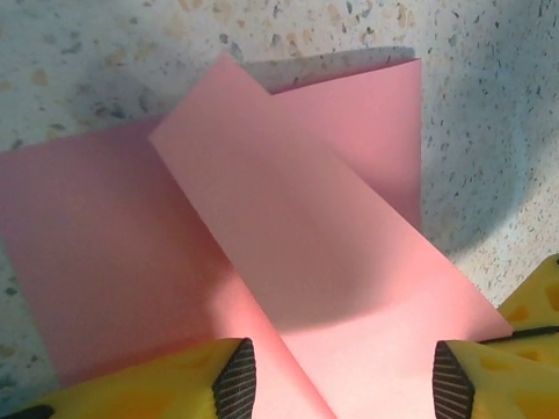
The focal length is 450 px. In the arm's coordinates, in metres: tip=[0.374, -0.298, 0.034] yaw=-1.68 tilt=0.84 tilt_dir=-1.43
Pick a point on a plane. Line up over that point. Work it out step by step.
Plane: at (291, 219)
Where the gripper would land: (297, 334)
Error right in the image ≈ -0.001 m
Error up in the image ≈ 0.028 m
Image right, in the arm's axes = (cos(yaw), sin(yaw)) = (cos(-1.68), sin(-1.68)) = (-0.109, -0.994)
Image up, in the arm's axes = (-sin(yaw), cos(yaw)) = (0.994, -0.109)
Move = error right · image right + error up · image up = -0.001 · (-0.109, -0.994) + 0.028 · (0.994, -0.109) = (0.028, -0.002) m
New position = tip + move = (0.374, -0.298) + (0.028, -0.002) = (0.402, -0.300) m
Distance to move = √(0.028² + (-0.002)²) = 0.028 m
Lined up already (within 0.02 m)? 0.028 ≥ 0.02, so no
